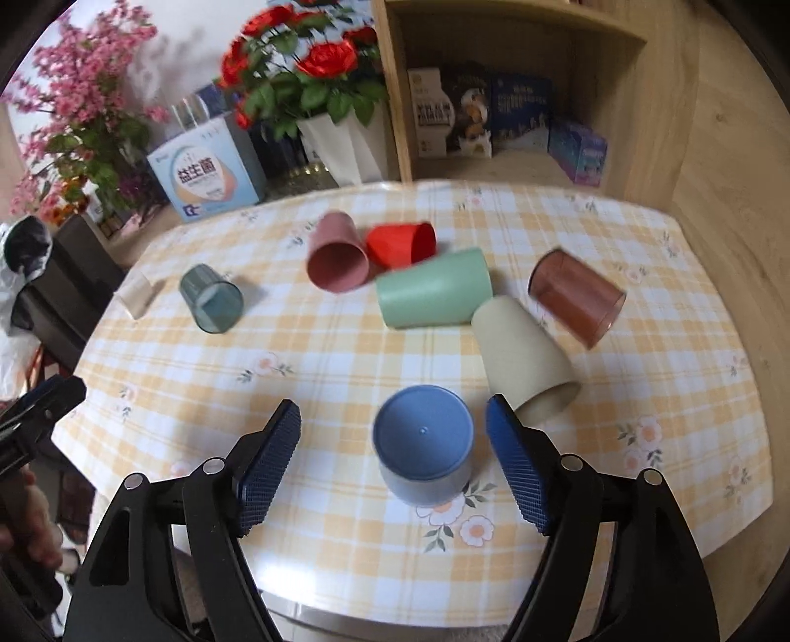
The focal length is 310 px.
- the green cup at column 443, row 291 / the red cup at column 393, row 246 distance: 93 millimeters
- the green cup at column 443, row 291 width across: 64 millimeters
- the green cup at column 443, row 291 span: 106 millimeters
- distance the pink cup at column 338, row 266 to the brown translucent cup at column 585, row 301: 289 millimeters
